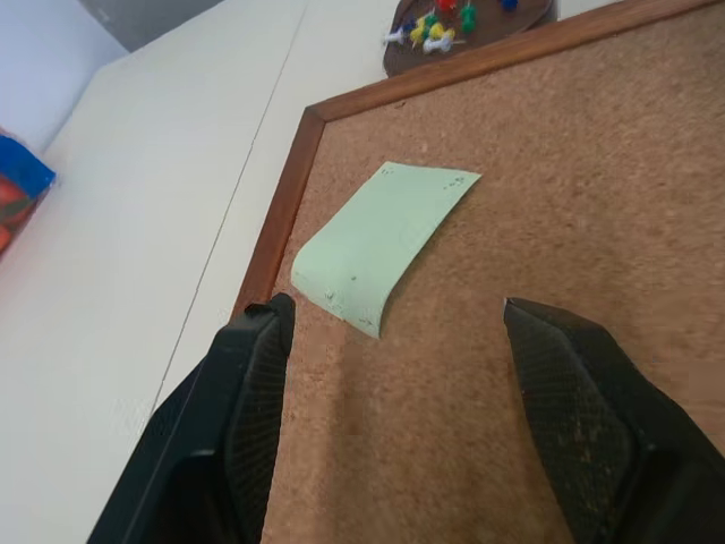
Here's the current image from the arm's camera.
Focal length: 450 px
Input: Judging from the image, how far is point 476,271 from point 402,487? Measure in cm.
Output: ~6.9 cm.
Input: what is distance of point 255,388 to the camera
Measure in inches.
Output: ~2.9 in.
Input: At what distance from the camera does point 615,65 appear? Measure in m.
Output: ~0.161 m.
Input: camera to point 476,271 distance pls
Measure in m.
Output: ~0.146 m.
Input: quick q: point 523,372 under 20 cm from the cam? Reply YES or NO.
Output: YES.
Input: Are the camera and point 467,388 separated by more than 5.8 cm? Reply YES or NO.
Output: YES.
